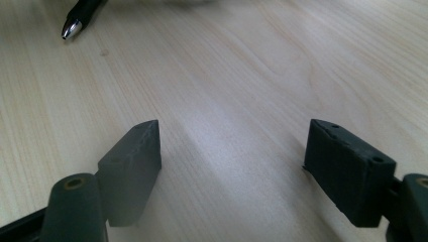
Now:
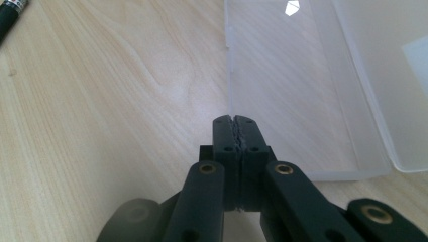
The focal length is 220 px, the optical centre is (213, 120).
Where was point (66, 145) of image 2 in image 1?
[180, 132]
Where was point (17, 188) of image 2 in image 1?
hidden
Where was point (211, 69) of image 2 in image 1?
[327, 61]
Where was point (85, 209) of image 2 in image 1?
[218, 206]
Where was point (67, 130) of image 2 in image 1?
[178, 116]
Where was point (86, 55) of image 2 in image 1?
[184, 40]
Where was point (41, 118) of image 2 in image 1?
[145, 101]
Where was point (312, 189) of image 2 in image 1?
on the gripper
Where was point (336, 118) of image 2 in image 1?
out of view
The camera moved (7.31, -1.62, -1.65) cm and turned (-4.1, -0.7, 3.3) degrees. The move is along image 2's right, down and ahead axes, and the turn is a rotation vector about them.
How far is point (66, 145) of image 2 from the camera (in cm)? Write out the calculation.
Same point in image 1: (180, 132)
Lens distortion: small
Corrected for the turn = (180, 132) rotated by (4.1, 0.7, -3.3) degrees = (183, 118)
Shift in x = 183 − 66 = 117 px
Pixels from centre = 183 − 213 = -30 px
Depth = (focal length × move right − pixels from centre × move ahead) ÷ shift = (220 × 7.31 − (-30) × (-1.65)) ÷ 117 = (1608.2 − 49.5) ÷ 117 = 1558.7 ÷ 117 = 13.3 cm
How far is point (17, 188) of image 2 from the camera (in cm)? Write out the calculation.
Same point in image 1: hidden, so can't triangulate
Estimated depth ≈ 12.2 cm
